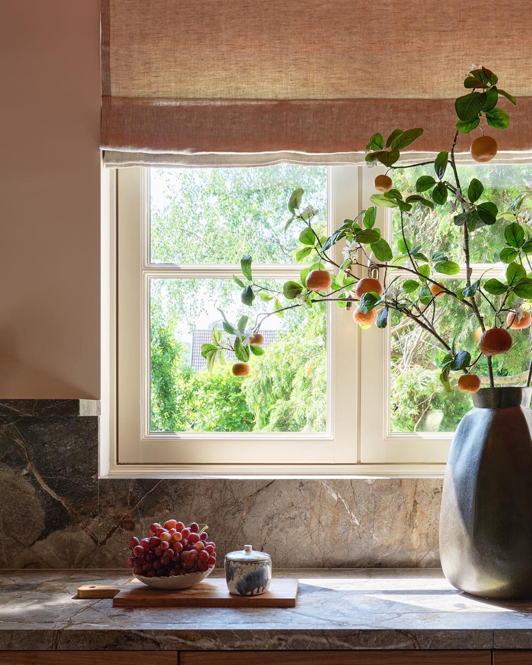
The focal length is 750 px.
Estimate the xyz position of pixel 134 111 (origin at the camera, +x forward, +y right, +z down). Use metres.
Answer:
(2.19, -0.37, -0.62)

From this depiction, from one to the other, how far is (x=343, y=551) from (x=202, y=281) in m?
0.90

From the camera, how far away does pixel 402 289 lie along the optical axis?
1936 mm

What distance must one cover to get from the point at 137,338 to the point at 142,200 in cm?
41

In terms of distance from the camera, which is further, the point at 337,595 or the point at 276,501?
the point at 276,501

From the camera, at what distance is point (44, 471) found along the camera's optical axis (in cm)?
211

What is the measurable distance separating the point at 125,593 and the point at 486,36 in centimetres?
179

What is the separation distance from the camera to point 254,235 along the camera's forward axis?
89.9 inches

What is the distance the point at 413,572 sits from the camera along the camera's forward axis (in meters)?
2.00

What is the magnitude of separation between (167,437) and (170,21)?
119cm

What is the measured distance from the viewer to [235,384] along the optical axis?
2.25m

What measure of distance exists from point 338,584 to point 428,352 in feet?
2.46

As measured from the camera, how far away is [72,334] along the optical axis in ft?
7.06

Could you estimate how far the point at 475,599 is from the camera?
5.57ft

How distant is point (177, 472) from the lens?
221cm

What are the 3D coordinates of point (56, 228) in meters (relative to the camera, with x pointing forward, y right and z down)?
(2.18, -0.59, -0.29)

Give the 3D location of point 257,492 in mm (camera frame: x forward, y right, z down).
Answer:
(2082, -24, 451)

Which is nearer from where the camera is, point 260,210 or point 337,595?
point 337,595

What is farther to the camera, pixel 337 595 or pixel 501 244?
pixel 501 244

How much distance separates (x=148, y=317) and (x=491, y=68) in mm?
1228

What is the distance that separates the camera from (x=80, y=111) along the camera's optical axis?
7.25 ft
